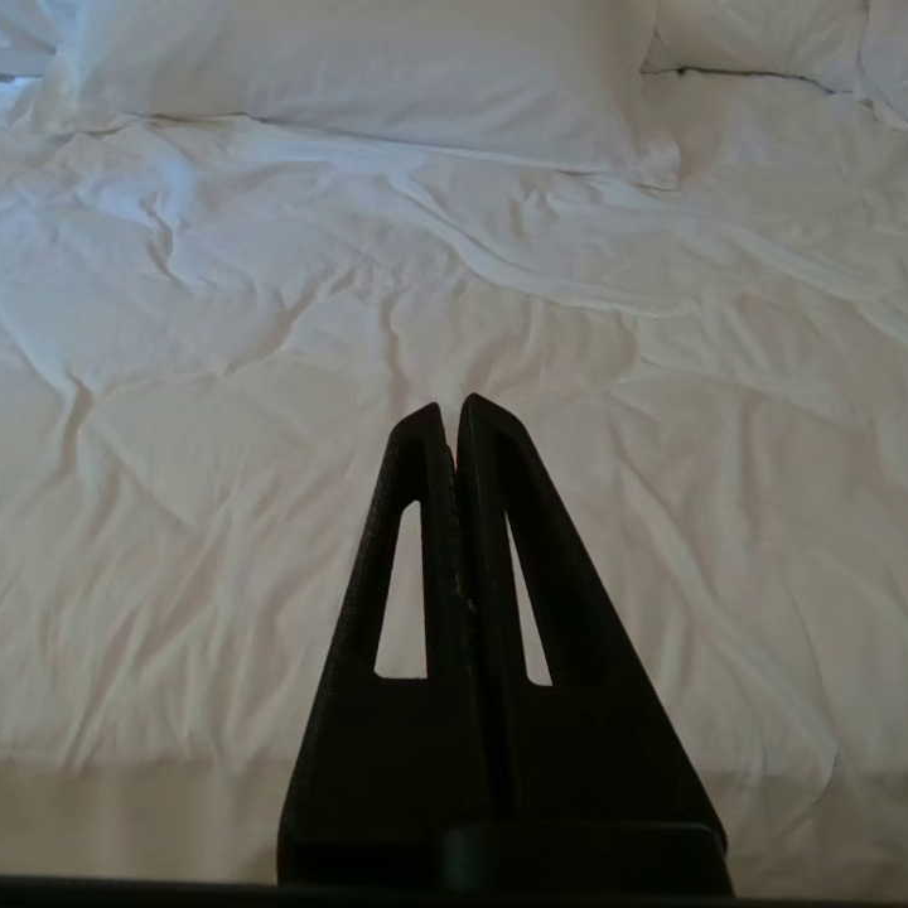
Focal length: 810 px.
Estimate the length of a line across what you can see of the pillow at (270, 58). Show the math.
Physical size ≈ 74.3 cm
Endpoints: (66, 40), (642, 93)
Size in the image = √((642 − 66)² + (93 − 40)²) = 578 px
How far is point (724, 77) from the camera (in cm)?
111.2
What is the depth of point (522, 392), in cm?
63.4
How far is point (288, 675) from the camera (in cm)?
47.2
